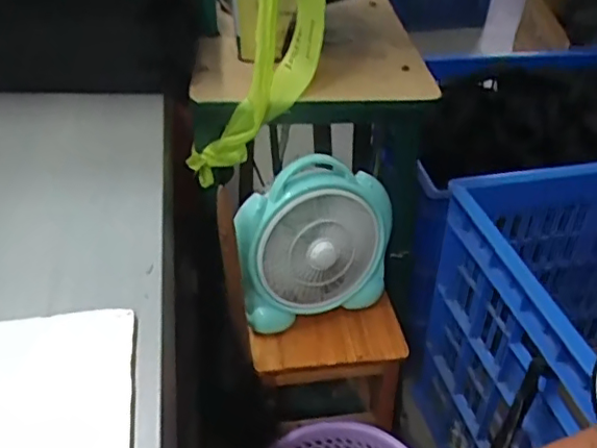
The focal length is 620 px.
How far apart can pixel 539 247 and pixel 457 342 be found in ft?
0.78

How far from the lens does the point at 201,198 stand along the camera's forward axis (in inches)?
35.33

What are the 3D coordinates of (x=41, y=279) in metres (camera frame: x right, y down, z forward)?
(-0.225, 0.049, 0.539)

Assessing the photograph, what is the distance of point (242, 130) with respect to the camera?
0.81 meters

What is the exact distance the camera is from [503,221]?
3.477 feet

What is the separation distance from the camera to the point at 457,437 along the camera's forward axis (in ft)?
3.46

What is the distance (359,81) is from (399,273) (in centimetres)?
38.6

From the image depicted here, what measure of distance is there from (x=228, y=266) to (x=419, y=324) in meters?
0.61

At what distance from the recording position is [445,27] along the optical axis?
8.692ft

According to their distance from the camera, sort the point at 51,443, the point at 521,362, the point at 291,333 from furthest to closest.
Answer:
the point at 291,333
the point at 521,362
the point at 51,443

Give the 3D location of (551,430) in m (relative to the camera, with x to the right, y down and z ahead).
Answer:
(0.318, 0.260, 0.776)

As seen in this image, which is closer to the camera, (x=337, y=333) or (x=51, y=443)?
(x=51, y=443)

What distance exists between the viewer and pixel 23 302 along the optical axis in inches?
20.42

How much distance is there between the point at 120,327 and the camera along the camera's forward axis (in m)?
0.49

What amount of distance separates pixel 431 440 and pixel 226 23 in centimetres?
86.5

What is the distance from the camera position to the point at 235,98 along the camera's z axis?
0.82 m

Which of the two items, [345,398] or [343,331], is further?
[345,398]

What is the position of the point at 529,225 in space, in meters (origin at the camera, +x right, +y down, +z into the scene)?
(0.402, 0.003, 1.073)

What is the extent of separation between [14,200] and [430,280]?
2.472 ft

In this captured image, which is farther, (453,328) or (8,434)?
(453,328)

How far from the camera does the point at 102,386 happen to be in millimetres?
450

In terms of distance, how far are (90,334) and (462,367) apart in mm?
660

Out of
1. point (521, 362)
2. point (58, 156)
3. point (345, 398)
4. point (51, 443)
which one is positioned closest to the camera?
point (51, 443)
